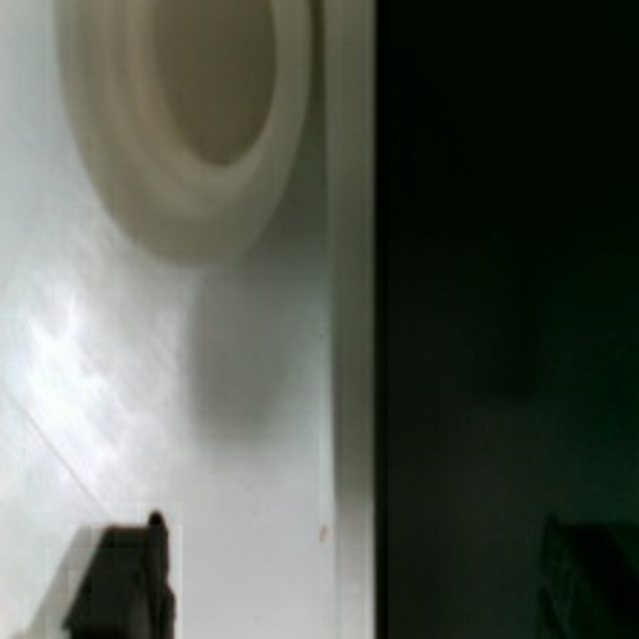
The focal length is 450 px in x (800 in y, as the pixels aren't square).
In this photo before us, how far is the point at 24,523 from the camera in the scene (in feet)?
0.36

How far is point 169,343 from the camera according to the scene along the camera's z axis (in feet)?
0.33

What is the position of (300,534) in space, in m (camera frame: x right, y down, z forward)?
(-0.006, 0.030, 0.110)

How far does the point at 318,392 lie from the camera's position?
0.10 metres

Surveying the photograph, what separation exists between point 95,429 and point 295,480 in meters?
0.05

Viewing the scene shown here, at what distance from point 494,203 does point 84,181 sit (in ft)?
0.28

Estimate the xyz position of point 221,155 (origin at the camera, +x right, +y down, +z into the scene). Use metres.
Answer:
(-0.022, -0.019, 0.095)

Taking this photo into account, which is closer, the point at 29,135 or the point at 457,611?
the point at 29,135

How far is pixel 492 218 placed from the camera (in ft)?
0.31

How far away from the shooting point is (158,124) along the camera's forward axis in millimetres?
92

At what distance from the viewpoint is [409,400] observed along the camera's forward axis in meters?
0.10

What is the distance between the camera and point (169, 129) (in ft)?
0.31

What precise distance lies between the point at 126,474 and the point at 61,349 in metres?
0.02

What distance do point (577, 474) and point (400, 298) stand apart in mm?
49

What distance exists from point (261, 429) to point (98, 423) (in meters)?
0.04

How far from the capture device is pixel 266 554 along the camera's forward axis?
112 millimetres

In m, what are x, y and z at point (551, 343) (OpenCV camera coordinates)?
(0.050, 0.004, 0.100)

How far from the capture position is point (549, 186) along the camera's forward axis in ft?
0.30

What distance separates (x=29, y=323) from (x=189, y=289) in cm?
3.6
